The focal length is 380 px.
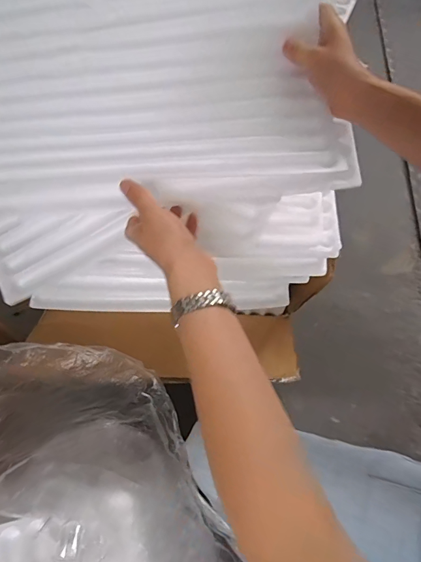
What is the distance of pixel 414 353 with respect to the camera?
987mm

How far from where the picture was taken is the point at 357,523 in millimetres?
372

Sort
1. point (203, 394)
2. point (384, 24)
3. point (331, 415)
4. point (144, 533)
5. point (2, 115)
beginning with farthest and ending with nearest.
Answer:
point (384, 24) → point (331, 415) → point (2, 115) → point (144, 533) → point (203, 394)

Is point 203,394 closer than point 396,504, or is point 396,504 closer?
point 203,394

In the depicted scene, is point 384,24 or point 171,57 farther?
point 384,24

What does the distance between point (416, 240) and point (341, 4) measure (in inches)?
28.11

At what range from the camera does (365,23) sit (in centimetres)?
141.0

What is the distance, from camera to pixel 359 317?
1.019 metres

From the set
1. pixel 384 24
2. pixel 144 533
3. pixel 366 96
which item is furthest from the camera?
pixel 384 24

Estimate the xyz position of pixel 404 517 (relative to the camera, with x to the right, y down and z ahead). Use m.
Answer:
(0.195, 0.239, 0.367)

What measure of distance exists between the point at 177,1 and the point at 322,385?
83.6 cm

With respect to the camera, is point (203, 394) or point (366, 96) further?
point (366, 96)

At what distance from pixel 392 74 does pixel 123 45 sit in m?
1.300

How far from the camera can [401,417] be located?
0.938 metres

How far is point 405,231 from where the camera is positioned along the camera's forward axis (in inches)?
44.03

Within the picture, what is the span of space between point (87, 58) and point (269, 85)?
0.213 meters

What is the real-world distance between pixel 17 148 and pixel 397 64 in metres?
1.476

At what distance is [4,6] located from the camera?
1.590 feet

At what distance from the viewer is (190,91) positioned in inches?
17.60

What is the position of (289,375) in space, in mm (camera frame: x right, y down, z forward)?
(116, 140, 549)

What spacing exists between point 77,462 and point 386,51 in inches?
64.45

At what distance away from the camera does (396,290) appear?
105.7cm

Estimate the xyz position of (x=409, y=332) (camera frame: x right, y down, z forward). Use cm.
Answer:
(53.5, 14.3, 101.0)
